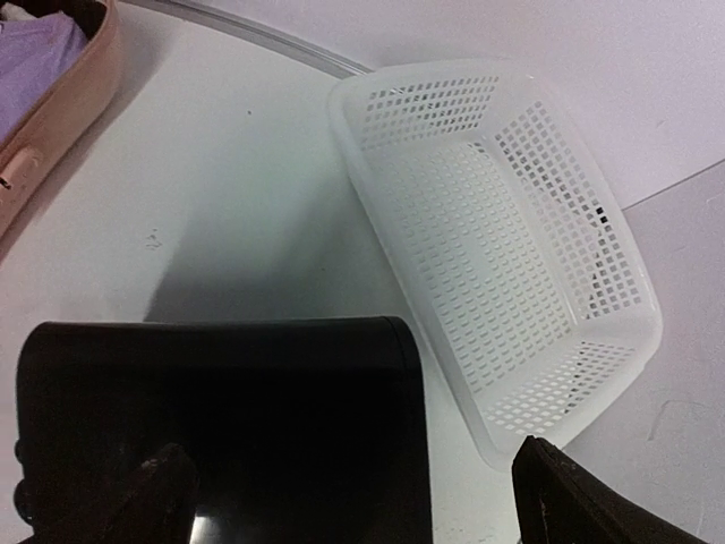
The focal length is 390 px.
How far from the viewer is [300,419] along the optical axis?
15.4cm

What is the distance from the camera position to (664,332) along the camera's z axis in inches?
13.03

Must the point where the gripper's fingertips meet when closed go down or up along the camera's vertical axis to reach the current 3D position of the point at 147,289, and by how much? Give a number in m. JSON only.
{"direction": "up", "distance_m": 0.036}

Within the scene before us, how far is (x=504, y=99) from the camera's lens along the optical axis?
15.46 inches

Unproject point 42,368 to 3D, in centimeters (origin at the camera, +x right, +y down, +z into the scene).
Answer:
(-13.9, 4.3, 13.2)

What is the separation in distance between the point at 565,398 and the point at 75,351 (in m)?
0.365

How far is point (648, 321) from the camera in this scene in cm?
32.9

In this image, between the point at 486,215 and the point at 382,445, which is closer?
the point at 382,445

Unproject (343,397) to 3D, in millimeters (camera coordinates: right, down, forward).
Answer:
(-5, 53, 162)

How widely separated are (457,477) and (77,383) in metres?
0.340

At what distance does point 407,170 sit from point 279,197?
0.463ft

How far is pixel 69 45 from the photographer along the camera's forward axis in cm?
25.8

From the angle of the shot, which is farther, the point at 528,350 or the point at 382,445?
the point at 528,350

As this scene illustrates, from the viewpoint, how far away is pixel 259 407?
0.151 metres

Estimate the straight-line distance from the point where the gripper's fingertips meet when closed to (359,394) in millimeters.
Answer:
70

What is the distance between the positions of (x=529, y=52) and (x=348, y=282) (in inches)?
12.35

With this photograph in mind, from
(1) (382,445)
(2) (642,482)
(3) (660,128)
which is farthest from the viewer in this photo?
(3) (660,128)

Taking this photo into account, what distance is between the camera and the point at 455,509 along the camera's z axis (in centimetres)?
33.2

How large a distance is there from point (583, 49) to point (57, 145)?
52.5 cm

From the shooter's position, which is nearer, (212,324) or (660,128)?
(212,324)

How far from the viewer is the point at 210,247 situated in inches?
13.50

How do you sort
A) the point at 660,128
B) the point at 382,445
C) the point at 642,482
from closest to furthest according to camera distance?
1. the point at 382,445
2. the point at 642,482
3. the point at 660,128

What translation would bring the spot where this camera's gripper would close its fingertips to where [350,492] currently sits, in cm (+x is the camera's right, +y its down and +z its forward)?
(-0.2, 4.3, 5.6)

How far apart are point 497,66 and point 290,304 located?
32.3 centimetres

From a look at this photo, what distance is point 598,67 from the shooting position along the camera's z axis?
0.318 meters

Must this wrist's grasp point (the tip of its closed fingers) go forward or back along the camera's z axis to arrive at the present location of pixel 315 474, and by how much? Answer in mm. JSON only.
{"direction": "forward", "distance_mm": 54}

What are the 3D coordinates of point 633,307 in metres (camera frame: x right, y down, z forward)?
(0.300, 0.037, 0.345)
